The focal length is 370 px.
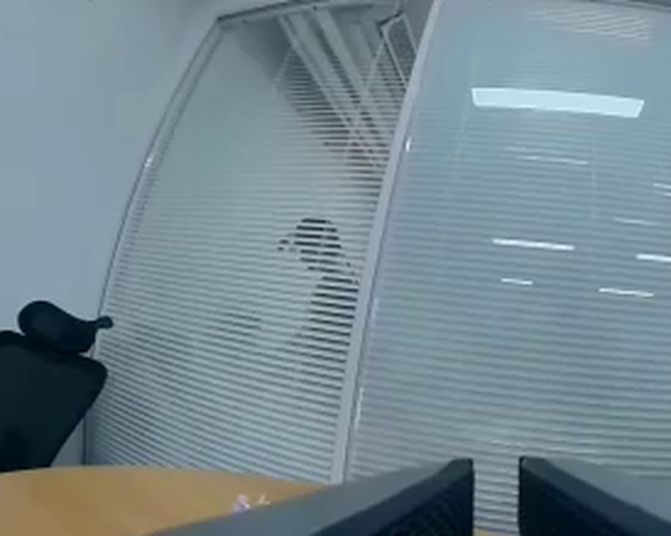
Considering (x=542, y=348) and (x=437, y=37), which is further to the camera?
(x=437, y=37)

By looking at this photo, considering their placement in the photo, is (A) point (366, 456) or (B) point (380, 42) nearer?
(A) point (366, 456)

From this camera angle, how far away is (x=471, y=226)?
88.6 centimetres

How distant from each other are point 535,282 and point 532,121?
47.4cm

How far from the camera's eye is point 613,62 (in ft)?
2.67

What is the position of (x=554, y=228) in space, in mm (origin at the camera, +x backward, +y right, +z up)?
(-782, 519, 103)

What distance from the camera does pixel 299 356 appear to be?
101.0 cm

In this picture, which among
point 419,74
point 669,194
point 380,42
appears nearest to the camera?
point 669,194

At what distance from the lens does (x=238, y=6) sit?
1.66m

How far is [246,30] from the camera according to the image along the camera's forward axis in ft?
5.30

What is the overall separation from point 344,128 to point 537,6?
0.79 m

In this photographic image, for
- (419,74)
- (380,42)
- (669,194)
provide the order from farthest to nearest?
1. (380,42)
2. (419,74)
3. (669,194)

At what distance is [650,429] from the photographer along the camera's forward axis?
0.56 m

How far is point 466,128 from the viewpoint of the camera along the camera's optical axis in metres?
0.97

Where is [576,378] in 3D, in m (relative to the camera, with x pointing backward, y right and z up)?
(-0.675, 0.517, -0.255)

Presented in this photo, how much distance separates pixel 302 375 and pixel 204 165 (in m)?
0.87

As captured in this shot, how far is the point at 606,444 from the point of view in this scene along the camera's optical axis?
60.5 centimetres

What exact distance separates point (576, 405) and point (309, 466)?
0.68m

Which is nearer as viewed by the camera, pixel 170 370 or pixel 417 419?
pixel 417 419

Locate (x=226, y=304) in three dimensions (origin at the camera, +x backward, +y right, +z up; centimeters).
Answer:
(-117.8, -32.8, -10.7)

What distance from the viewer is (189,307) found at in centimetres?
125.1

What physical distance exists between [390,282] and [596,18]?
111.2cm

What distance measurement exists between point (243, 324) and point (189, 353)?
0.23m
